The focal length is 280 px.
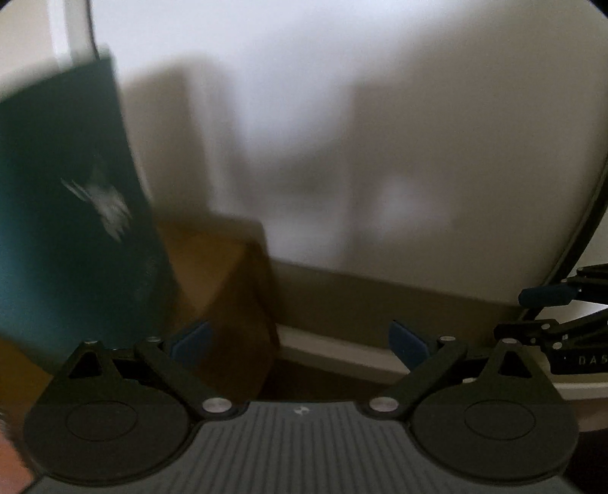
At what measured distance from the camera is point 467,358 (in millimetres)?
81

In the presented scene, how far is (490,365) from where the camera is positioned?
0.068m

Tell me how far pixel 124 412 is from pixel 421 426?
6.6cm

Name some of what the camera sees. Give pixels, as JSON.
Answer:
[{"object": "white sliding door", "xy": [399, 133]}, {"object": "teal bin", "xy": [65, 213]}]

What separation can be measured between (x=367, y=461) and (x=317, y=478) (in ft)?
0.033

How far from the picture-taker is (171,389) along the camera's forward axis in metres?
0.066

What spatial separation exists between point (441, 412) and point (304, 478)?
0.112ft

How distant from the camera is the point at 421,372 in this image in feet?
0.239

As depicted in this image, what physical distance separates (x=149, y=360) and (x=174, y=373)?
1.3 cm

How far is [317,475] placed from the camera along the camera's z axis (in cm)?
3.9

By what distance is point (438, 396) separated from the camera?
57 mm

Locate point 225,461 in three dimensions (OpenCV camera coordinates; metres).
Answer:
(-0.014, 0.039, 0.041)

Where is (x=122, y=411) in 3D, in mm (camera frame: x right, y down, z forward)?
(-41, 37, 48)

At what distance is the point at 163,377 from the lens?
6.9cm

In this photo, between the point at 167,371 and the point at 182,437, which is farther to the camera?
the point at 167,371

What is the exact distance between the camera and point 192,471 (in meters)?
0.037
